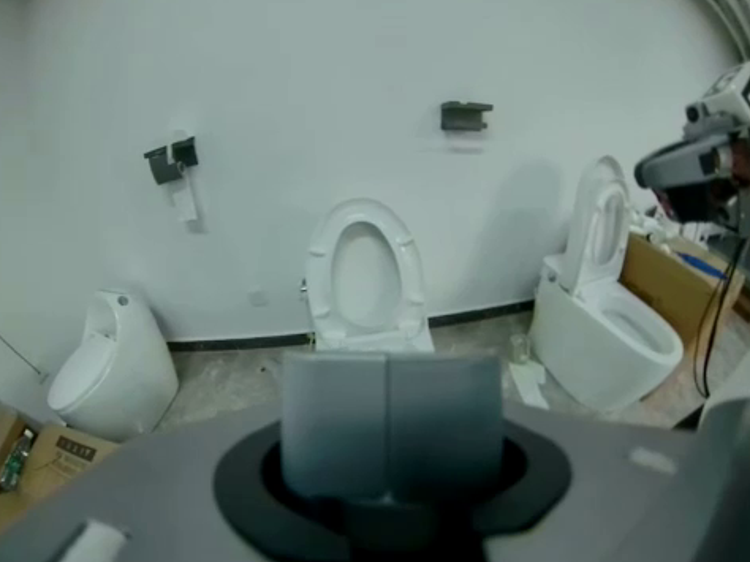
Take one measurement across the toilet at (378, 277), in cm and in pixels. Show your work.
Physical size ≈ 33.0 cm
Opposite edges: (307, 287), (422, 271)
Apparent size = √((422 − 307)² + (287 − 271)²) = 116 px
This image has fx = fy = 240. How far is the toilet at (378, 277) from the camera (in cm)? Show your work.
Distance from the camera = focal length × physical size / apparent size = 240 × 33.0 / 116 = 68.3 cm
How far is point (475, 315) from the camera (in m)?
1.286
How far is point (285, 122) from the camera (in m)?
0.722
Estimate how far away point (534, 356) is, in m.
1.043
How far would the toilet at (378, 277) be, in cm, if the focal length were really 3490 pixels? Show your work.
Distance from the camera = focal length × physical size / apparent size = 3490 × 33.0 / 116 = 992.8 cm
